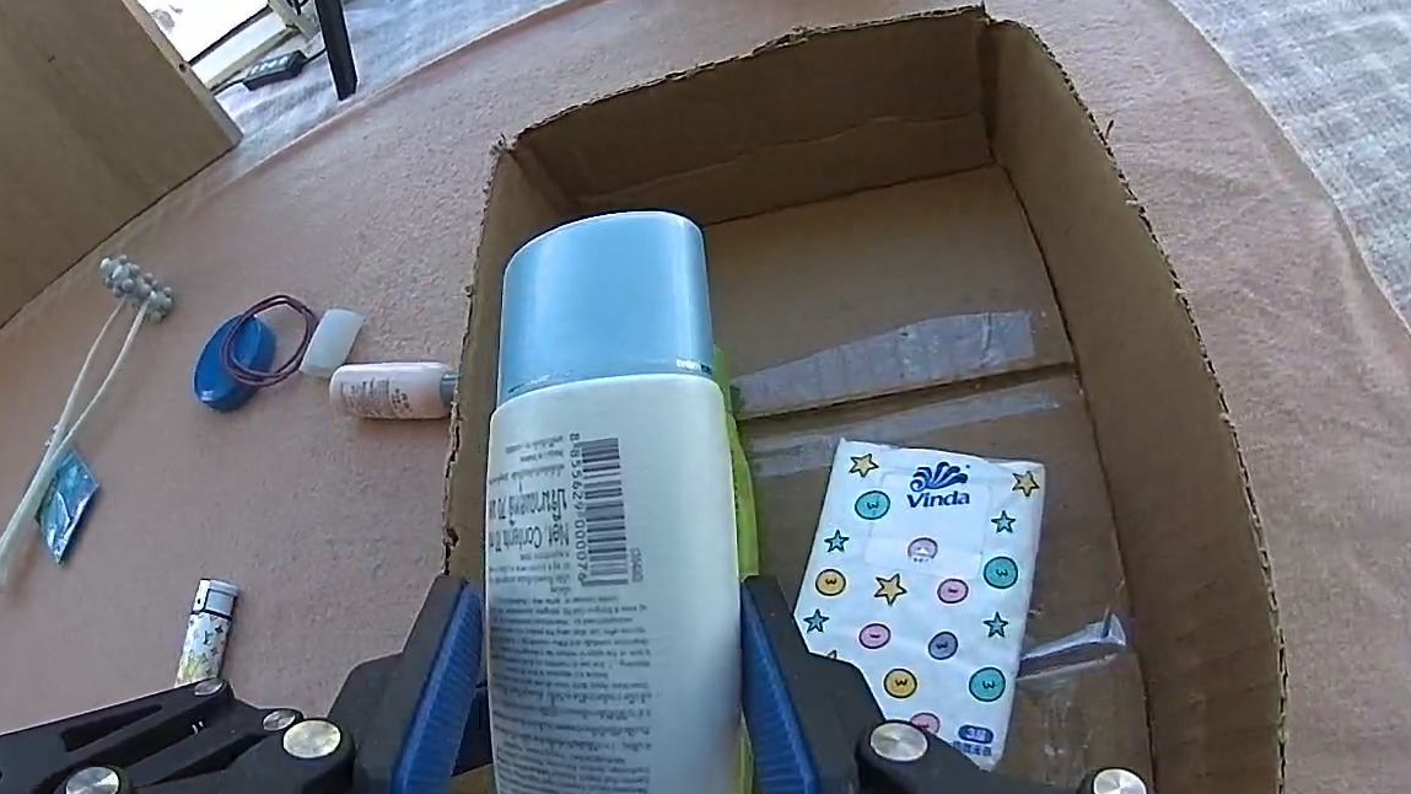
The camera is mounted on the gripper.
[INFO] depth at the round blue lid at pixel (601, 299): 4.7 in
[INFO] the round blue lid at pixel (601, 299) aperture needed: 1.4 in
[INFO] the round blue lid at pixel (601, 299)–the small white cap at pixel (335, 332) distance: 9.0 in
